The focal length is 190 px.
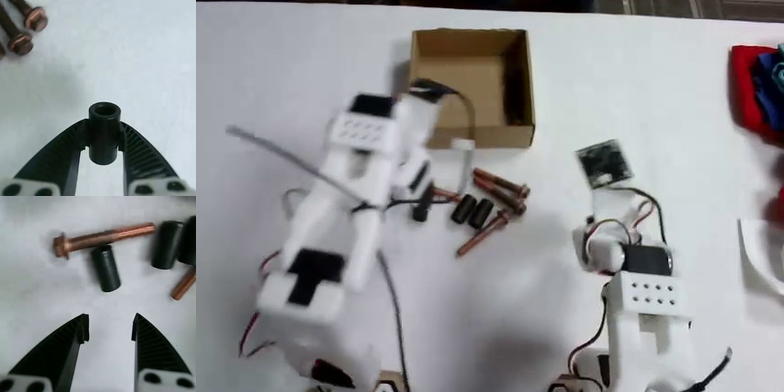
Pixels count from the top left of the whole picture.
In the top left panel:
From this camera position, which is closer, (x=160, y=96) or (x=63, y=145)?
(x=63, y=145)

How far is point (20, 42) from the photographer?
0.515ft

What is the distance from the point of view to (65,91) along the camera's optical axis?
17.4cm

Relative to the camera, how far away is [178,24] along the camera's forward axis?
0.185 metres

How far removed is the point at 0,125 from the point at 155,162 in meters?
0.133

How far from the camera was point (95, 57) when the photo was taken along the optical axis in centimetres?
17.7

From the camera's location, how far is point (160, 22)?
18.4 cm

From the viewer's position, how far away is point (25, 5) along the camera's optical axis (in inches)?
6.34

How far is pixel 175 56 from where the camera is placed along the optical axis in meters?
0.184

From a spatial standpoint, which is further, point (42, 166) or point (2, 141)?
point (2, 141)

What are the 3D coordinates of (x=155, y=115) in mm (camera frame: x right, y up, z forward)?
(54, -17, 181)

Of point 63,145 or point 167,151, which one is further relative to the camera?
point 167,151

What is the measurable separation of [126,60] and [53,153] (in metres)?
0.113

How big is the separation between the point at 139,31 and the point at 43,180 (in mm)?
152

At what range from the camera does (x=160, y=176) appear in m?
0.083

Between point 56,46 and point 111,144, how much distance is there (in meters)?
0.102

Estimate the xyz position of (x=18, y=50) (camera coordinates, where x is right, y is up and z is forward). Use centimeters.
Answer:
(-6.2, 3.7, 15.9)
